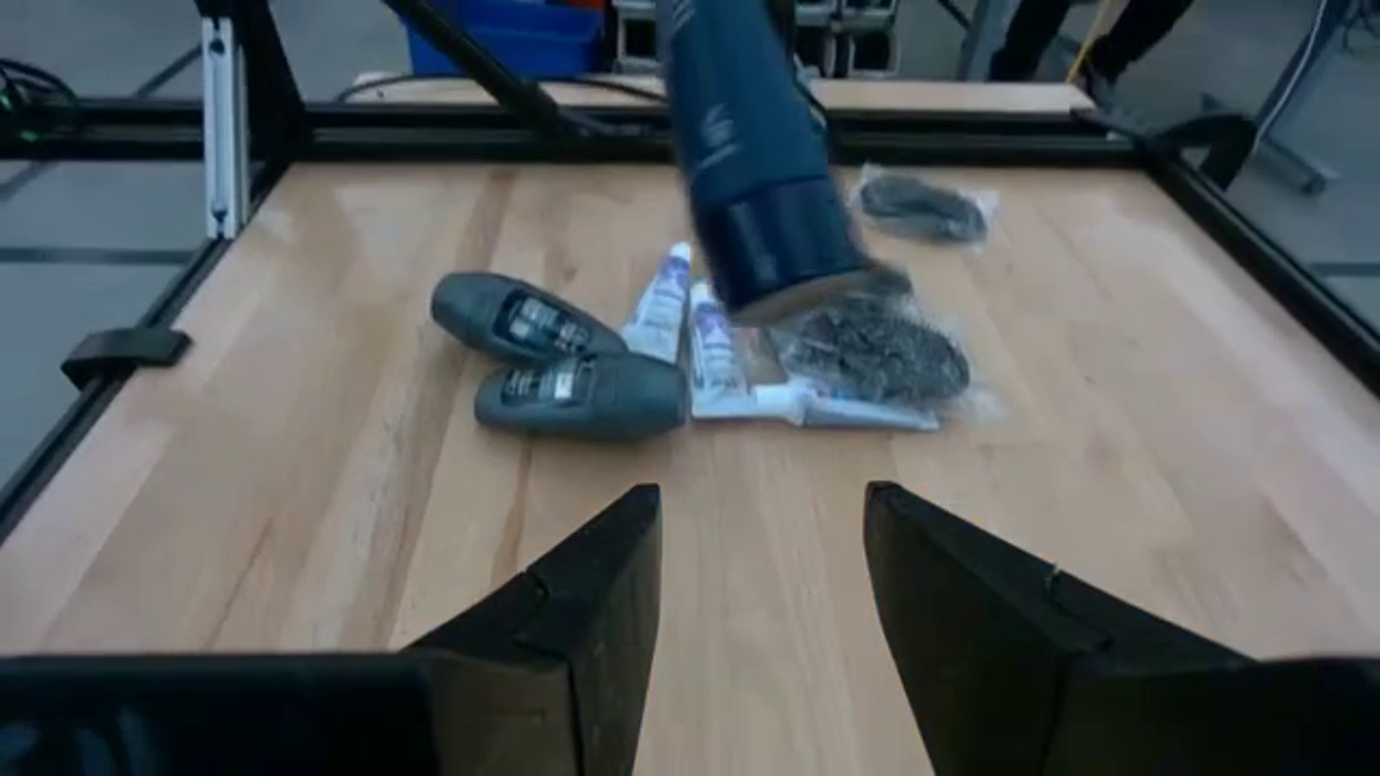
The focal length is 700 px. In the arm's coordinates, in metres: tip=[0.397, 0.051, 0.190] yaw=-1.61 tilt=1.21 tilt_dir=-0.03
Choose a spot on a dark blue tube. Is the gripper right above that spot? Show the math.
Dark blue tube: at (725, 119)
Spot straight below the gripper: below the image
Error right in the image ~ -0.004 m
Error up in the image ~ 0.086 m
Image right, in the arm's axes = (cos(yaw), sin(yaw)) = (cos(-1.61), sin(-1.61)) = (-0.039, -0.999)
Image up, in the arm's axes = (-sin(yaw), cos(yaw)) = (0.999, -0.039)
Move = error right * image right + error up * image up = -0.004 * (-0.039, -0.999) + 0.086 * (0.999, -0.039) = (0.086, 0.001) m
New position = tip + move = (0.397, 0.051) + (0.086, 0.001) = (0.483, 0.052) m
Length of the move = sqrt(0.086**2 + 0.001**2) = 0.086 m
Lined up (within 0.02 m)? 0.086 >= 0.02, so no
